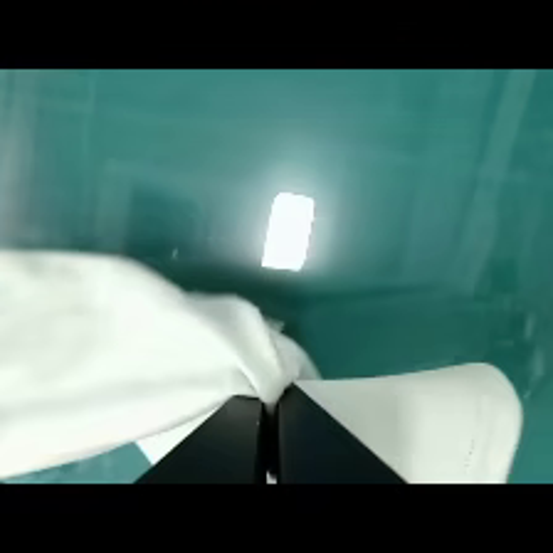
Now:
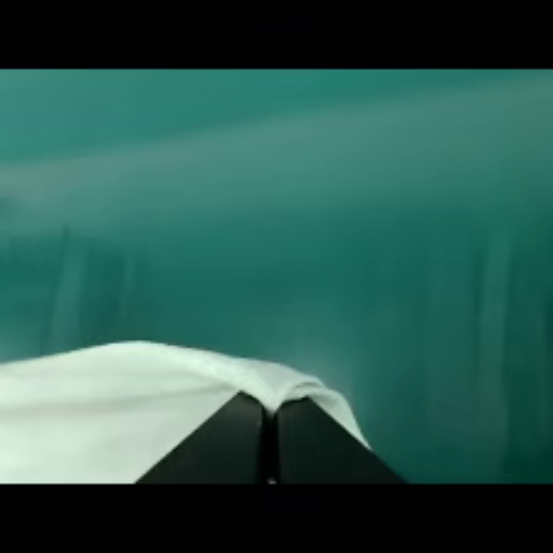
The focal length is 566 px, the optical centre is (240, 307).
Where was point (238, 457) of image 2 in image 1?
on the gripper
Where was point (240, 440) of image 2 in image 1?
on the gripper
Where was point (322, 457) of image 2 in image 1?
on the gripper
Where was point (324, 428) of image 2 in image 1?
on the gripper
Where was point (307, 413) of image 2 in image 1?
on the gripper
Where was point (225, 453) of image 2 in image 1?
on the gripper
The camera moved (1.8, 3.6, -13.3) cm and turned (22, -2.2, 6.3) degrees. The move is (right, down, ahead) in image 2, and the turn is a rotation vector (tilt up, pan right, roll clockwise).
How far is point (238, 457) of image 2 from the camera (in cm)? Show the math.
Match in image 1: it moves with the camera, so can't triangulate
Estimated depth ≈ 11.4 cm
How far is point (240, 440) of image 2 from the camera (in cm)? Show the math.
Match in image 1: it moves with the camera, so can't triangulate
Estimated depth ≈ 12.2 cm
